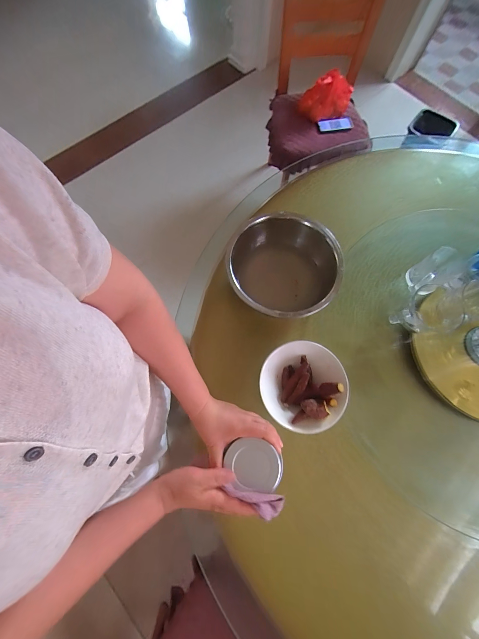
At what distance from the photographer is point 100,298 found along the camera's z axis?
323 millimetres

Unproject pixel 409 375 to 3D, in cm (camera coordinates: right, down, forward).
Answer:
(44.0, 14.4, 65.0)

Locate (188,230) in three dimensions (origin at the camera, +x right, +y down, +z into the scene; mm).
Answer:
(-388, -677, 1917)

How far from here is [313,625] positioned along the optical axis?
44.7cm

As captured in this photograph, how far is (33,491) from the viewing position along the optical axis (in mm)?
183

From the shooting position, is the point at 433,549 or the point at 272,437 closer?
the point at 272,437

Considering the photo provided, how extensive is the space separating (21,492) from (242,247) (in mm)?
592

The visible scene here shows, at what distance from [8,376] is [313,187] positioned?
2.582ft

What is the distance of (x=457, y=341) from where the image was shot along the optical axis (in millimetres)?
610

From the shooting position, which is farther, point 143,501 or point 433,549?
point 433,549

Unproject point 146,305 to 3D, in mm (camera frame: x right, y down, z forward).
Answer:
(-128, -19, 345)

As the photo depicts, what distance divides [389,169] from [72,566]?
107.5 cm

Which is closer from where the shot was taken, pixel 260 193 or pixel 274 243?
pixel 274 243

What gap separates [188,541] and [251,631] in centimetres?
68.2

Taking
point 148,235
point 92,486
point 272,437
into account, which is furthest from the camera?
point 148,235

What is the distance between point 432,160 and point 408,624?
1111mm

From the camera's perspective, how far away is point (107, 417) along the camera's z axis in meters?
0.241

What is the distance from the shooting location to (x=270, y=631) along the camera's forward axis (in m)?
0.619

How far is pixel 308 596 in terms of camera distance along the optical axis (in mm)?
463

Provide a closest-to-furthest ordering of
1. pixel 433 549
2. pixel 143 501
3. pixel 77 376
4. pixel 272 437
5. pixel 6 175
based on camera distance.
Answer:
pixel 6 175 < pixel 77 376 < pixel 143 501 < pixel 272 437 < pixel 433 549

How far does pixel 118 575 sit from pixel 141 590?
0.131 meters

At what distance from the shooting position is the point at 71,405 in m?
0.203

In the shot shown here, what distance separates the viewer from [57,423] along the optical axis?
196mm
